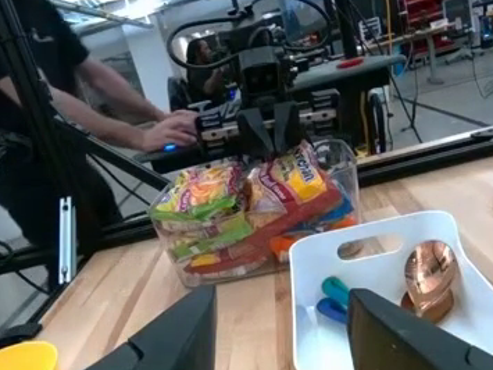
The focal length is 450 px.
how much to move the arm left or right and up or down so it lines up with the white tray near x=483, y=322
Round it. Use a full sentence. To point right at the white tray near x=483, y=322, I need to shift 7 inches right and 5 inches down.
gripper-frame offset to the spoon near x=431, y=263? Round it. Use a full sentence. Move the gripper 6 inches right, 4 inches down and 10 inches forward.
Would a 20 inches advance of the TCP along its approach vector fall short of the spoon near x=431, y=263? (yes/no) no
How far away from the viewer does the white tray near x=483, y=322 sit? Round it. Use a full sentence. From the look of it, the white tray near x=483, y=322 is 13 inches from the camera.
